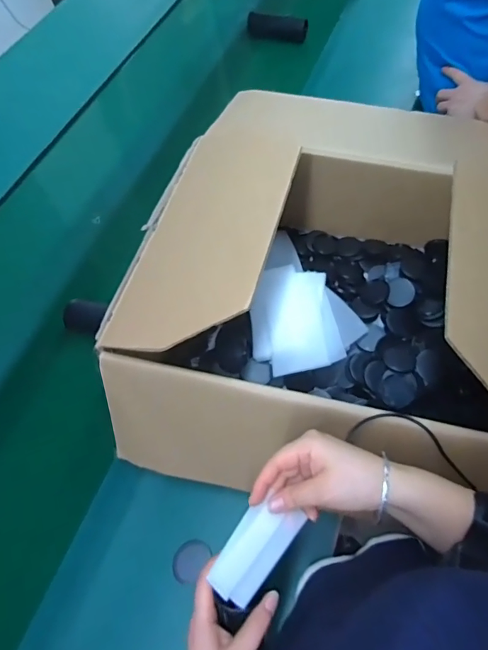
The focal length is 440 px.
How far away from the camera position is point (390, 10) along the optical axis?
1082 millimetres

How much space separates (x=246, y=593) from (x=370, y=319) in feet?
1.49

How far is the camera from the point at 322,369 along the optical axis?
27.16 inches

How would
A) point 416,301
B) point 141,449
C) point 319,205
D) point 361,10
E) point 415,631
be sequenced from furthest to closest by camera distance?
point 361,10, point 319,205, point 416,301, point 141,449, point 415,631

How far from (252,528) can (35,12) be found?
2.51m

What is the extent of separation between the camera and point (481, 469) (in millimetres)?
506

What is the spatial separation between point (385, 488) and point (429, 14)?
855mm

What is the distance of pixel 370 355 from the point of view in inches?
27.40

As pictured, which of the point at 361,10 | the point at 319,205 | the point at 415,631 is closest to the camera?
the point at 415,631

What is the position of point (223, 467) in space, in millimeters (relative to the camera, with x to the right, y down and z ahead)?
(-24, 188, 615)

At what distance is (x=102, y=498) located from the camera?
68.9 cm

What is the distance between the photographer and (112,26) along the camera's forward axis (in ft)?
4.99

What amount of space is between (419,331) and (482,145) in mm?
345

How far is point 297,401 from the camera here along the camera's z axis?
1.699ft

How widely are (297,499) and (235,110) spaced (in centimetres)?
57.7

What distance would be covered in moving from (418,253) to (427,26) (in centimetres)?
45.4

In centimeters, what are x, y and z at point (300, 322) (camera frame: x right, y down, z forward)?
(9.6, -0.6, 72.6)

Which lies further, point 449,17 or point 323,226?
point 323,226

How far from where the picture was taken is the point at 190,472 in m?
0.65

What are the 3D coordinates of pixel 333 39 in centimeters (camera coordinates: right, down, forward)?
(24.6, -78.8, 113.5)

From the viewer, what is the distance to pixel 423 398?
650 mm

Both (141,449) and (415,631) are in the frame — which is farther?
(141,449)

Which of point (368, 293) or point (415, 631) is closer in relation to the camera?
point (415, 631)
